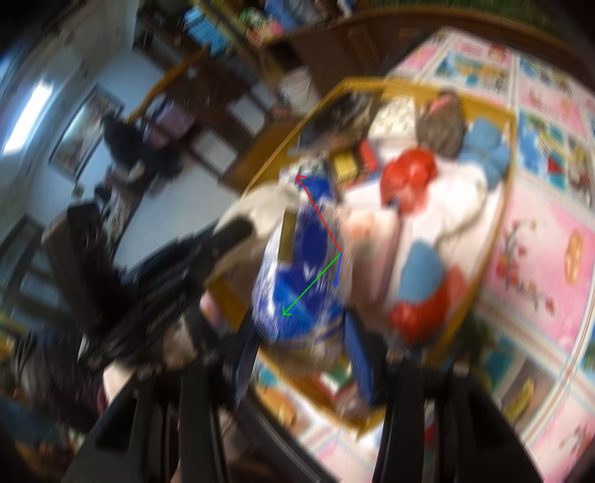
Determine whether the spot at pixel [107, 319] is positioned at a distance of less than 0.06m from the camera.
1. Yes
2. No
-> 2. No
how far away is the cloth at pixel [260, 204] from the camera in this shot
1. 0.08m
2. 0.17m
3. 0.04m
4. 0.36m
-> 2. 0.17m
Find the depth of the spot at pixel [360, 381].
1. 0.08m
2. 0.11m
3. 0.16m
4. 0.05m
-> 1. 0.08m
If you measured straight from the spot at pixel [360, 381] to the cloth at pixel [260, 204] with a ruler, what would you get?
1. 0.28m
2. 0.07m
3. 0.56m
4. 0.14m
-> 4. 0.14m
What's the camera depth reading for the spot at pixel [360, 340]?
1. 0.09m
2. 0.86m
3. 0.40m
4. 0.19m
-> 1. 0.09m
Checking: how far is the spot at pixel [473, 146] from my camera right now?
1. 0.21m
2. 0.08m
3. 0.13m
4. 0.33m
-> 3. 0.13m
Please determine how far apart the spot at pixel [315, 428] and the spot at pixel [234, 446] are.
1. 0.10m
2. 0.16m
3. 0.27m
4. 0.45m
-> 1. 0.10m
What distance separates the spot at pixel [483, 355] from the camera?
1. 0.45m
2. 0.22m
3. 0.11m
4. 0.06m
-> 3. 0.11m
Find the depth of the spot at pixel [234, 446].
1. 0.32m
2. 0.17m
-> 2. 0.17m
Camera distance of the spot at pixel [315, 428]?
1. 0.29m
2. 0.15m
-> 2. 0.15m
